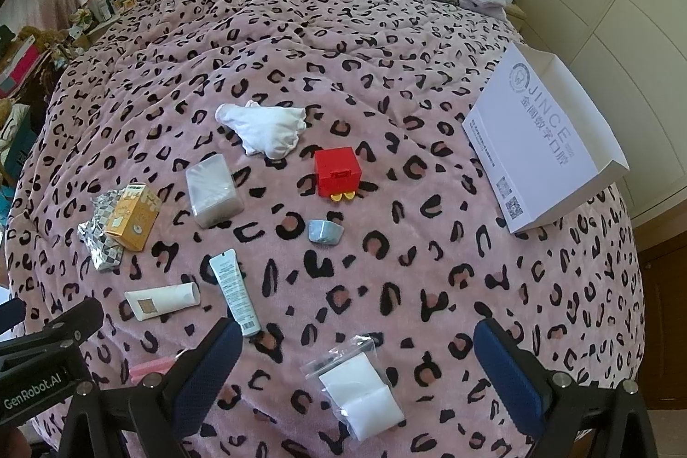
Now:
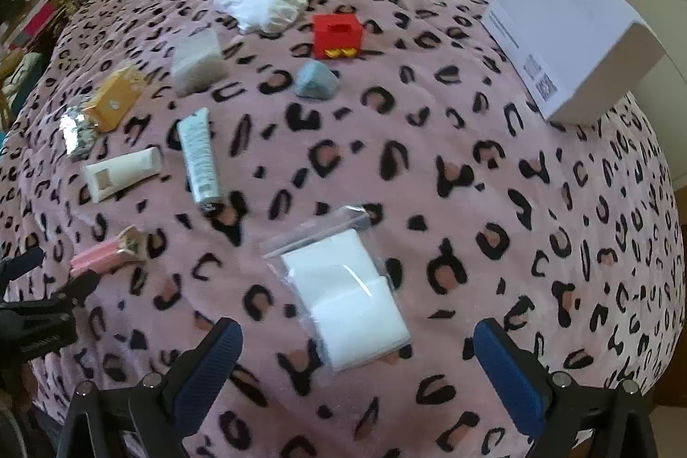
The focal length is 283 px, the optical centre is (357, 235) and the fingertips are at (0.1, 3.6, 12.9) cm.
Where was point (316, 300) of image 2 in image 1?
[344, 402]
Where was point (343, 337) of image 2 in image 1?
[363, 423]
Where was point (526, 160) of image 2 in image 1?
[491, 274]
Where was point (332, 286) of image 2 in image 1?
[354, 394]
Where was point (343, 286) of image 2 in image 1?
[360, 394]
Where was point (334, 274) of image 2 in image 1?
[354, 387]
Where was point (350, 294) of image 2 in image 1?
[365, 398]
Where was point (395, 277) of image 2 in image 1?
[392, 380]
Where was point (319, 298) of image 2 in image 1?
[346, 401]
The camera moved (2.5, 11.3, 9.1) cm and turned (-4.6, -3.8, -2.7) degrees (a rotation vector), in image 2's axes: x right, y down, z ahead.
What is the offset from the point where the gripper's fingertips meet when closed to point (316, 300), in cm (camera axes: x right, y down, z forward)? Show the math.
Same point in image 1: (344, 402)
Lens distortion: too large to triangulate
Depth by eye ≈ 18.9 cm
Right of the camera = (x − centre x) × depth ÷ focal length = (316 − 357) × 18.9 ÷ 283 = -2.7 cm
Down from the camera = (y − centre y) × depth ÷ focal length = (300 − 235) × 18.9 ÷ 283 = 4.3 cm
Offset = (right, down, depth) − fingertips = (-2.7, 4.3, 18.9) − (0.1, 3.6, 12.9) = (-2.8, 0.7, 6.0) cm
Between the fingers? no
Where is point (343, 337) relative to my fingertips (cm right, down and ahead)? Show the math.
Same point in image 1: (363, 423)
Lens distortion: too large to triangulate
Depth by eye ≈ 17.8 cm
Right of the camera ≈ -0.9 cm
Down from the camera ≈ 6.7 cm
Offset = (right, down, depth) − fingertips = (-0.9, 6.7, 17.8) − (0.1, 3.6, 12.9) = (-1.0, 3.1, 4.9) cm
Between the fingers? no
